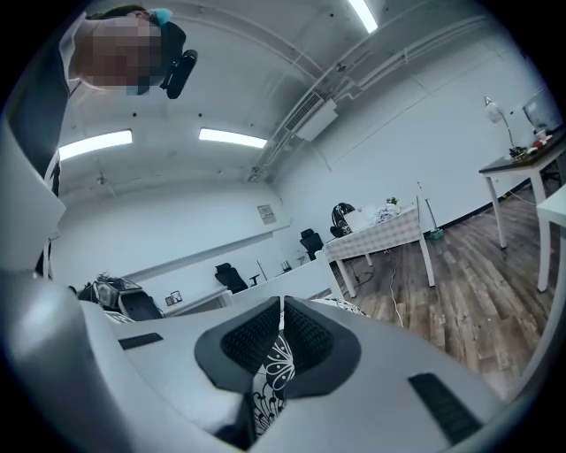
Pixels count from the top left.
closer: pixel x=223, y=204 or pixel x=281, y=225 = pixel x=223, y=204
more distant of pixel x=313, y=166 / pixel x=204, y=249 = pixel x=313, y=166
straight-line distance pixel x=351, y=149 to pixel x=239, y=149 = 2.44 m
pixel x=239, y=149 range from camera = 2.70 m
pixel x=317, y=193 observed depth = 3.18 m
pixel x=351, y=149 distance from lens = 2.35 m
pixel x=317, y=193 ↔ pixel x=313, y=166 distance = 0.67 m
